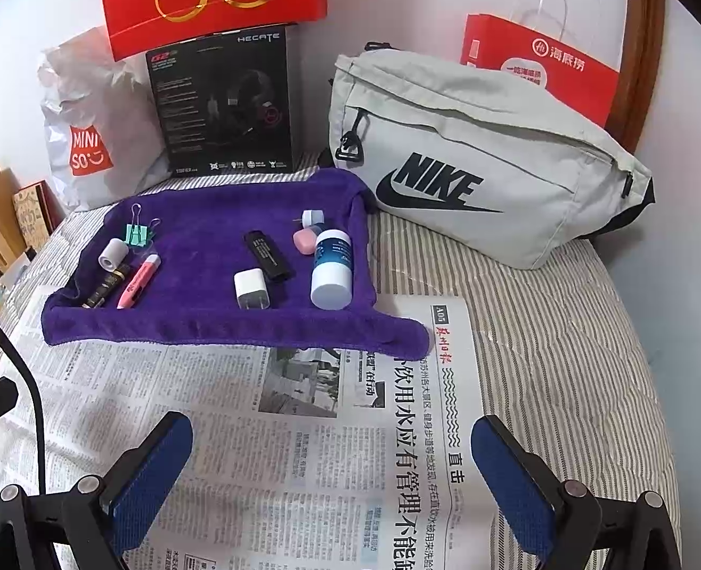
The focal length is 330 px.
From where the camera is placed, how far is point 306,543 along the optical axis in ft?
0.53

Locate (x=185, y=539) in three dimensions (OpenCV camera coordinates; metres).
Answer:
(-0.111, 0.169, 0.150)

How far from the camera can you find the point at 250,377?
0.25m

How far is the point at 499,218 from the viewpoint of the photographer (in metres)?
0.32

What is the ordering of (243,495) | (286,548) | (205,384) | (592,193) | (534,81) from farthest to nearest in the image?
(534,81) → (592,193) → (205,384) → (243,495) → (286,548)

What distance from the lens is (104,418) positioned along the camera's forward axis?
0.20 metres

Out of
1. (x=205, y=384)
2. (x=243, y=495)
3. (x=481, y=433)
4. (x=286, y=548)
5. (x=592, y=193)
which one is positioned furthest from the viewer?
(x=592, y=193)

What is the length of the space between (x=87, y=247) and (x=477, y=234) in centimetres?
46.7

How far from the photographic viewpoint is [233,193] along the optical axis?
1.273 ft

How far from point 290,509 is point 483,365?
0.642 ft

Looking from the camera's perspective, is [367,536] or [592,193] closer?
[367,536]

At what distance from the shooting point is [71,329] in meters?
0.25

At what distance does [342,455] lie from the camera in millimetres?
208

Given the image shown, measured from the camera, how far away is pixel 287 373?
254 millimetres

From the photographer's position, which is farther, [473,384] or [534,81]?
[534,81]

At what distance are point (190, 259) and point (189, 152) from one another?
0.23 m

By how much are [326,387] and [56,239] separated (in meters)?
0.53

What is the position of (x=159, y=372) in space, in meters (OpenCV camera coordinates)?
(-0.168, 0.073, 0.244)

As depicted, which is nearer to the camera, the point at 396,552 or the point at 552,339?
the point at 396,552

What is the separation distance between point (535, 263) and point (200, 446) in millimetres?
390

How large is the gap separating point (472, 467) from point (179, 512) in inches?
8.40

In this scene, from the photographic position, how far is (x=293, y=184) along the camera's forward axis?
38.9cm

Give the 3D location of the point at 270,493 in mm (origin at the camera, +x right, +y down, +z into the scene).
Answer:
(-53, 139, 182)
